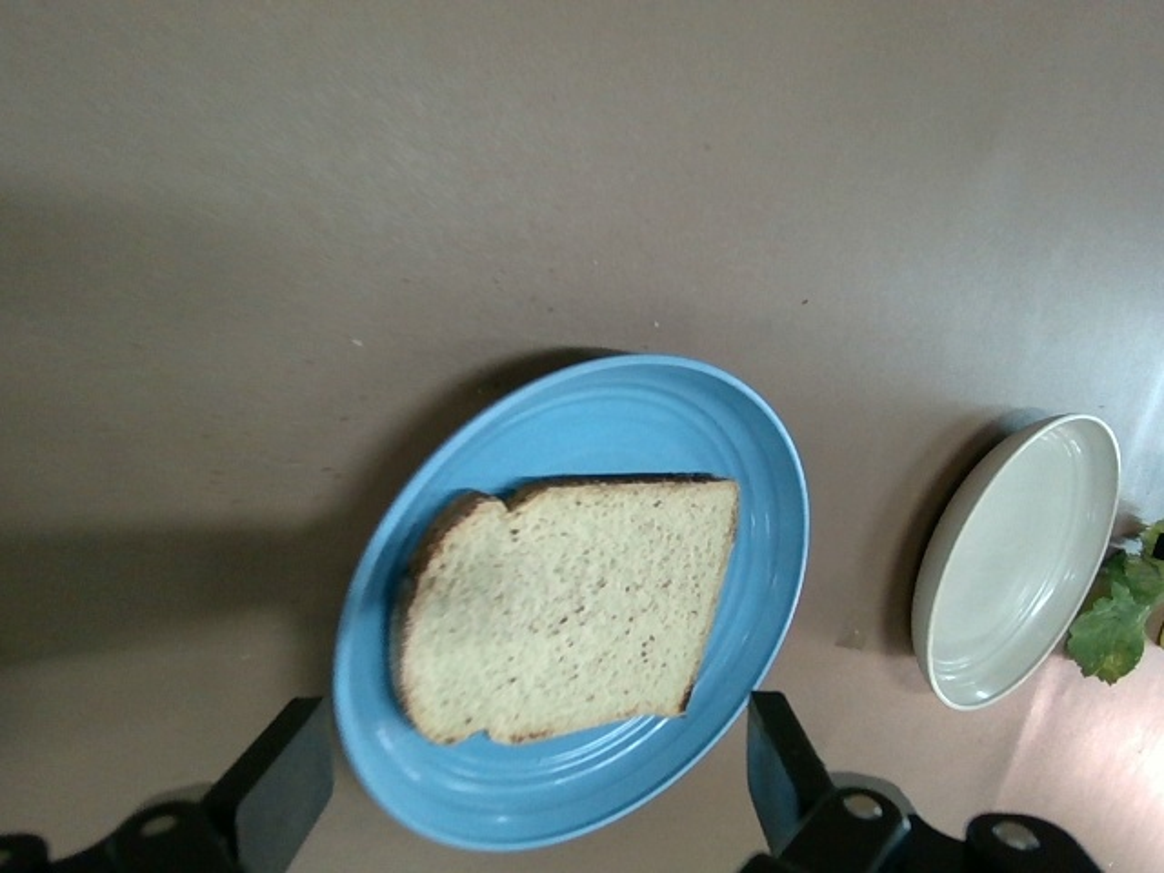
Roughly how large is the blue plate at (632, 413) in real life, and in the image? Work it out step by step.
True span ≈ 19.5 cm
Opposite edges: (374, 798), (766, 406)
Apparent span = √((766 - 374)² + (798 - 406)²) = 554 px
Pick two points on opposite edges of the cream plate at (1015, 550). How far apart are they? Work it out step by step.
True span ≈ 19.5 cm
Opposite edges: (942, 697), (1084, 414)
Apparent span = √((1084 - 942)² + (697 - 414)²) = 317 px
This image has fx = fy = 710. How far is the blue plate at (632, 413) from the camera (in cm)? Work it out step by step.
Depth = focal length × true span / apparent span = 710 × 19.5 / 554 = 25.0 cm
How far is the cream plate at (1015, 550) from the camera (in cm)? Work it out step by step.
Depth = focal length × true span / apparent span = 710 × 19.5 / 317 = 43.7 cm
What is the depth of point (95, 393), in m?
0.179
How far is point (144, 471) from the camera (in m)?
0.190
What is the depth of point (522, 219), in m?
0.226
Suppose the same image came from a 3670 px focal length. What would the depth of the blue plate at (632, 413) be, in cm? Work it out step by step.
Depth = focal length × true span / apparent span = 3670 × 19.5 / 554 = 129.2 cm
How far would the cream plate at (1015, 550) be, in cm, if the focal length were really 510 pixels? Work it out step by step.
Depth = focal length × true span / apparent span = 510 × 19.5 / 317 = 31.4 cm
